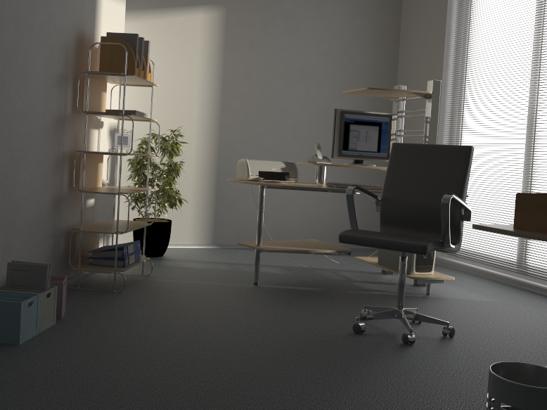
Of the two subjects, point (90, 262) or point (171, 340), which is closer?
point (171, 340)

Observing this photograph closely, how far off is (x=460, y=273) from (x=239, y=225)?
6.98 ft

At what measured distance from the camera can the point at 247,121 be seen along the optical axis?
6.11 metres

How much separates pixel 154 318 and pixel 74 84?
1644 millimetres

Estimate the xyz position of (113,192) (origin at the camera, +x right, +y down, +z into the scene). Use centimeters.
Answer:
(-101, -8, 393)

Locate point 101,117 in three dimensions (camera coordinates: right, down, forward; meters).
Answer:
(-1.25, -0.64, 4.51)

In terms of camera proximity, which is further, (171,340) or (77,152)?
(77,152)

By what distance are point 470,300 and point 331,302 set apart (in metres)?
1.05

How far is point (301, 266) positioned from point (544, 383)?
360 centimetres

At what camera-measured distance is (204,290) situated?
4.19 meters

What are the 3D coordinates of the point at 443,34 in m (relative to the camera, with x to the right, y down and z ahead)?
(1.63, -1.64, 5.94)

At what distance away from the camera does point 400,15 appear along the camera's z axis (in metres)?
6.62

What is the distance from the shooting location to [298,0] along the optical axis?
6.18 m

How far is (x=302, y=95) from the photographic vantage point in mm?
6293

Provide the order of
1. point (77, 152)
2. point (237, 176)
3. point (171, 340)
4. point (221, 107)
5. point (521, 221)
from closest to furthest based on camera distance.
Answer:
point (521, 221)
point (171, 340)
point (77, 152)
point (237, 176)
point (221, 107)

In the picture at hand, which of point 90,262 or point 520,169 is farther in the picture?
point 520,169

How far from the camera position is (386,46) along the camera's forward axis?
6.59m

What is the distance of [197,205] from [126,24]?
1.79m

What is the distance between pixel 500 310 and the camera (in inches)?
163

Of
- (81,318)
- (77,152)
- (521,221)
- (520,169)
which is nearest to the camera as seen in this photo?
(521,221)

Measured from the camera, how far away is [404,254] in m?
3.43

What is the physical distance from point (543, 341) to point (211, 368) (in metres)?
1.90

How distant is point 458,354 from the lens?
3.10 m
